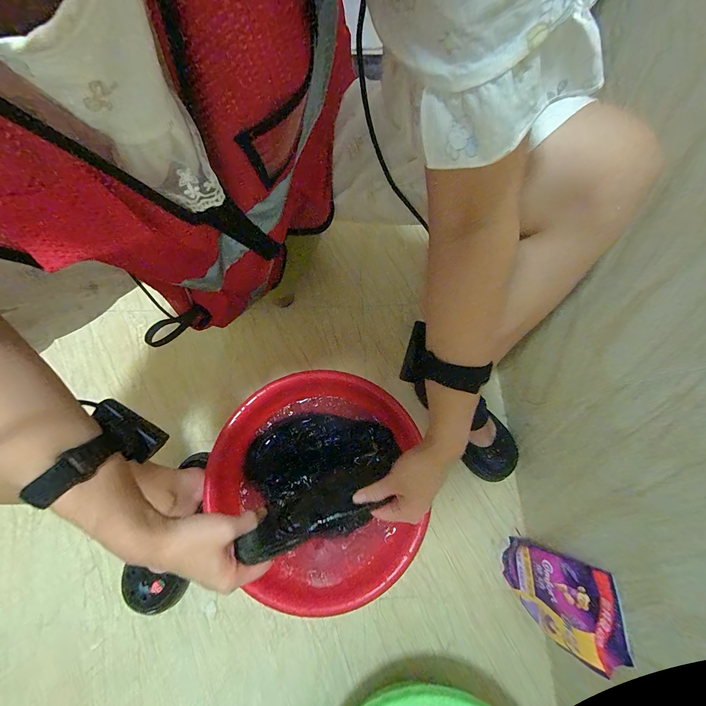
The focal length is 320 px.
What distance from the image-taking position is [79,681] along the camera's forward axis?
0.532m

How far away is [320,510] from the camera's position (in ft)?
1.861

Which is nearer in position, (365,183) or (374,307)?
(365,183)

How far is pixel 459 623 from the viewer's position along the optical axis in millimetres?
572

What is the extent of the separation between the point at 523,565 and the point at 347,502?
32.3 centimetres

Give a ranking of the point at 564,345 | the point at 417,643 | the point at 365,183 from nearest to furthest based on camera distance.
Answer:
the point at 365,183, the point at 564,345, the point at 417,643

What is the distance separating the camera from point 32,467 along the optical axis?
0.250 m

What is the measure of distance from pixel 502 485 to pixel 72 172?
2.446 feet

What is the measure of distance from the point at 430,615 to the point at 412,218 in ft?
2.191

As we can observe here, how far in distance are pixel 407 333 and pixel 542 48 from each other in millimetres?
589

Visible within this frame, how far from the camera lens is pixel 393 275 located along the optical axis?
0.782 meters

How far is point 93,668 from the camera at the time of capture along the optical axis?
53.7 centimetres

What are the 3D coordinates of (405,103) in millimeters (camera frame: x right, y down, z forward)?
(35, -165, 213)

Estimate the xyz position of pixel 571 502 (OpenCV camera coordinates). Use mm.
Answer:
(377, 257, 554)

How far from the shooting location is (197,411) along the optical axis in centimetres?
67.9

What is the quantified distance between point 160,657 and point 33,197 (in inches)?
28.78

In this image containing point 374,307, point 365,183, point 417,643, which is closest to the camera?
point 365,183

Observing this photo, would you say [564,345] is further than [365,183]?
Yes

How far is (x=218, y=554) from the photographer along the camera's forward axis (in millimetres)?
302

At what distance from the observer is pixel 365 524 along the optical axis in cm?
55.8

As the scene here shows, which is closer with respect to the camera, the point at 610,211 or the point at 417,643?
the point at 610,211

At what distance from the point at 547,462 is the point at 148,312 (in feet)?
2.942

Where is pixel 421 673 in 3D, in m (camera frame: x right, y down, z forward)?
(0.118, 0.554, 0.555)
